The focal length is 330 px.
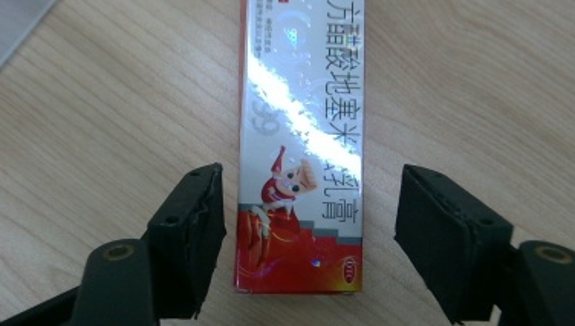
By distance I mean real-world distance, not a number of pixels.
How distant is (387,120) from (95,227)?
0.395 ft

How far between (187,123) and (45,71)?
6.0 centimetres

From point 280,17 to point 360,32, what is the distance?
30mm

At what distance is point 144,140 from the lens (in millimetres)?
128

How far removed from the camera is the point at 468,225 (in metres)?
0.069

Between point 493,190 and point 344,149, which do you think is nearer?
point 344,149

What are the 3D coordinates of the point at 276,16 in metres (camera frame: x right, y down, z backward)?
(-0.004, -0.049, -0.112)

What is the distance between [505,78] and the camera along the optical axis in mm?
137

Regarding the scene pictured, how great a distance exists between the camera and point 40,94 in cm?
12.7

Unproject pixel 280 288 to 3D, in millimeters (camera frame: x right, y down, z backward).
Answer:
(-2, 40, -105)

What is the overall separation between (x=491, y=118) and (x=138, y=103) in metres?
0.141

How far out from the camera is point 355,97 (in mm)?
112

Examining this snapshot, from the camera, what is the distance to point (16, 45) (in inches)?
5.04

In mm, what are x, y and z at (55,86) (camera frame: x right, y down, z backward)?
(-91, -30, -128)

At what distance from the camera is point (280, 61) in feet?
0.364

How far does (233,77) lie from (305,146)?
45 millimetres

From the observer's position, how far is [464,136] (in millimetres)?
134

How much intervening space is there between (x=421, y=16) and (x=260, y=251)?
11.3 centimetres

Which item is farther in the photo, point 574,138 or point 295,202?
point 574,138

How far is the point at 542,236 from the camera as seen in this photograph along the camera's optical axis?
0.435 feet

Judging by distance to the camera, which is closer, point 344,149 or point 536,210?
point 344,149
